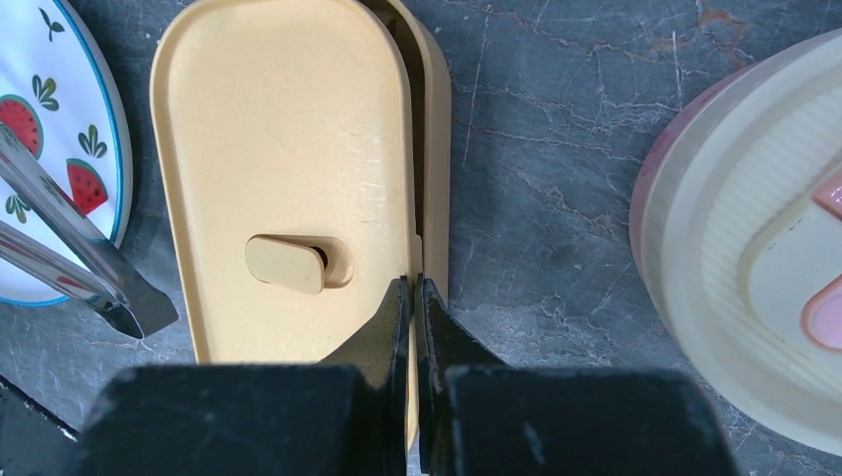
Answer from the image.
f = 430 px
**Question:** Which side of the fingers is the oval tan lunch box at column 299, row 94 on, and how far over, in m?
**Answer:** 0.039 m left

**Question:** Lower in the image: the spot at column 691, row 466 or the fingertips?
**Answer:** the spot at column 691, row 466

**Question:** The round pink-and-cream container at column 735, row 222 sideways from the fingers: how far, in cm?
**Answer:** 8.8 cm right

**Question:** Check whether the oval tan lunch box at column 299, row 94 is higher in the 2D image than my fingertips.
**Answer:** yes

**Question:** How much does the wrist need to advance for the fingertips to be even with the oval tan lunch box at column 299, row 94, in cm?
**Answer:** approximately 5.0 cm

